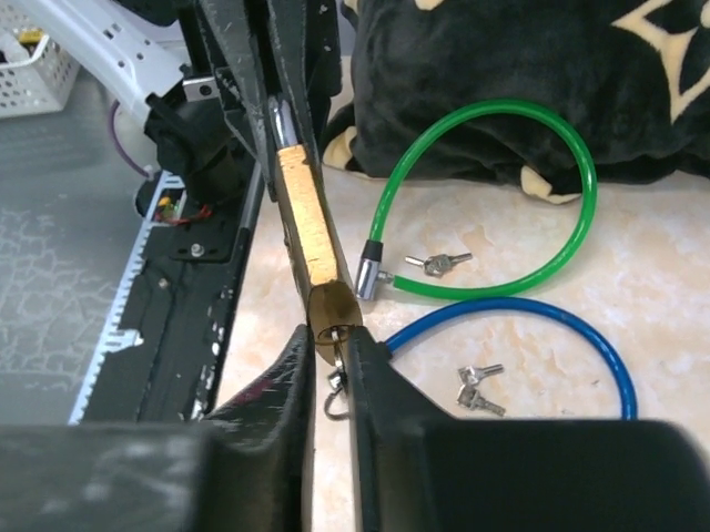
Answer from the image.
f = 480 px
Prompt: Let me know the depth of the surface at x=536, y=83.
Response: 44.6 centimeters.

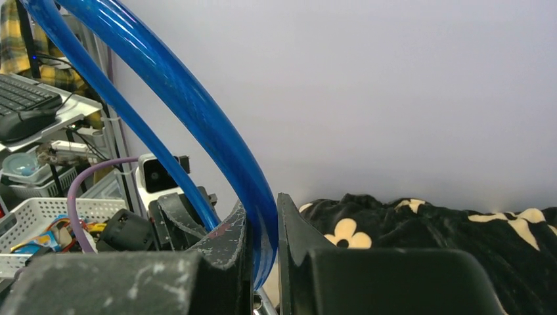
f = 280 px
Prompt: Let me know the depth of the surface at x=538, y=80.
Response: 50.1 centimeters.

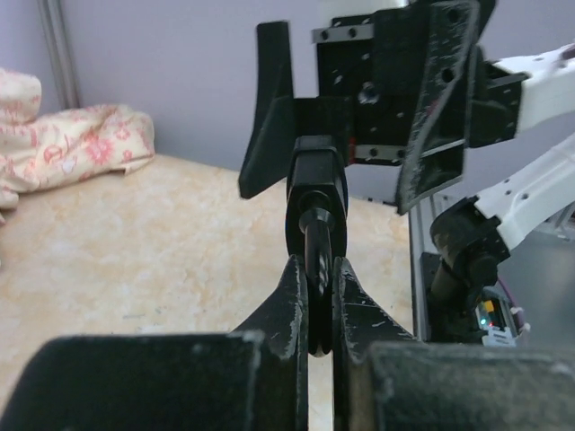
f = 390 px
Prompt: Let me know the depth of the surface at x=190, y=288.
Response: 50.8 centimeters.

